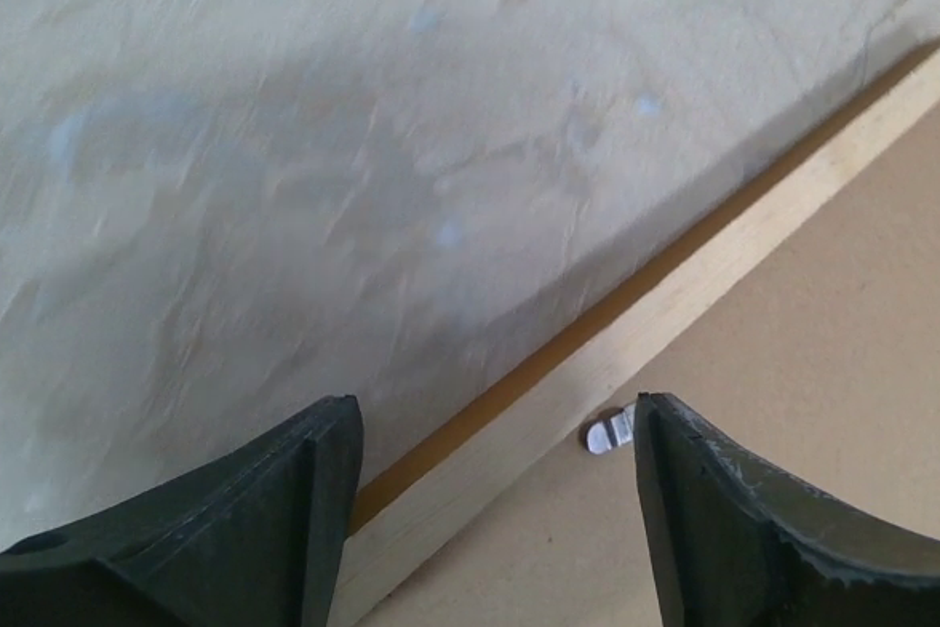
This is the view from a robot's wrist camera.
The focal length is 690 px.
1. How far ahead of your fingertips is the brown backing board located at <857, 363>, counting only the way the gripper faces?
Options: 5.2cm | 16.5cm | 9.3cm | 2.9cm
5.2cm
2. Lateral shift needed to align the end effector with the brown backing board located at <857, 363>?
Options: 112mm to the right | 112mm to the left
112mm to the right
